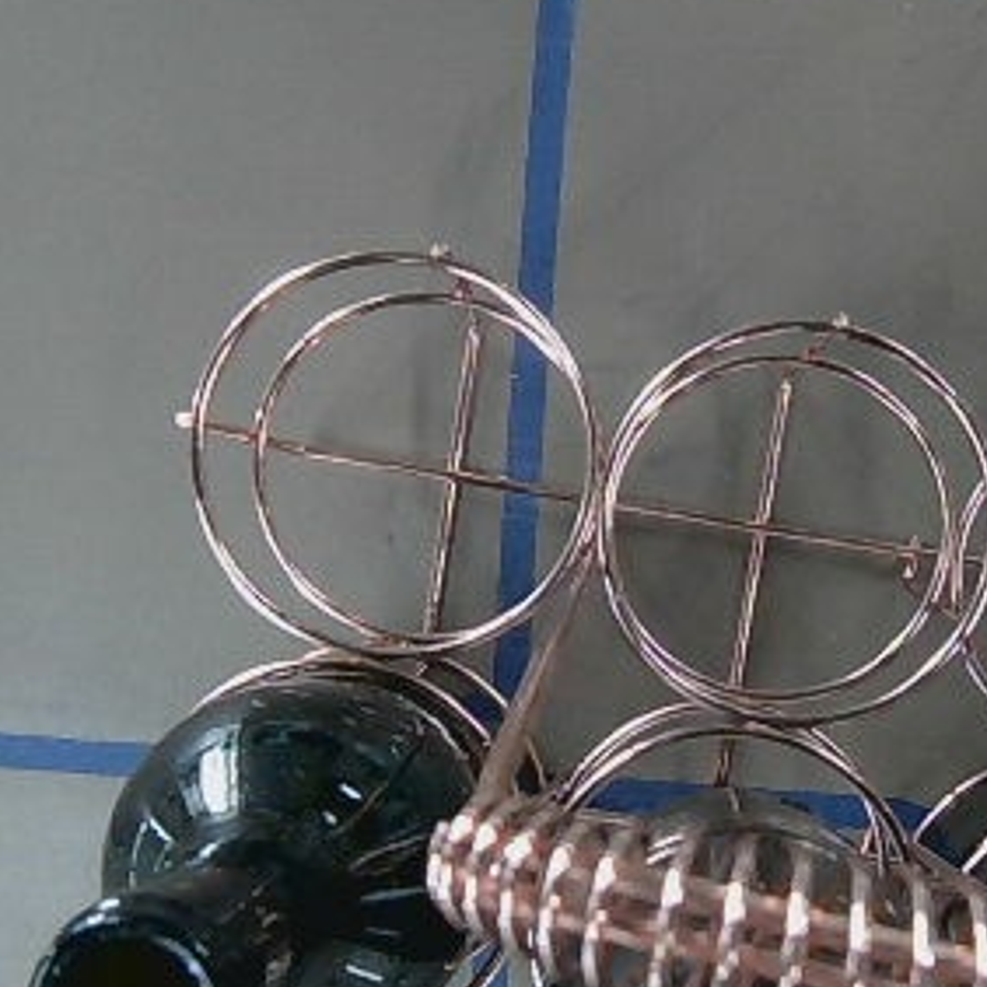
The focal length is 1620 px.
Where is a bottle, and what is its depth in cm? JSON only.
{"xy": [260, 922], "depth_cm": 22.9}
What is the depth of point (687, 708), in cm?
44.3
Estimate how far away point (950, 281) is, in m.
0.449
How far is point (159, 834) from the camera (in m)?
0.292
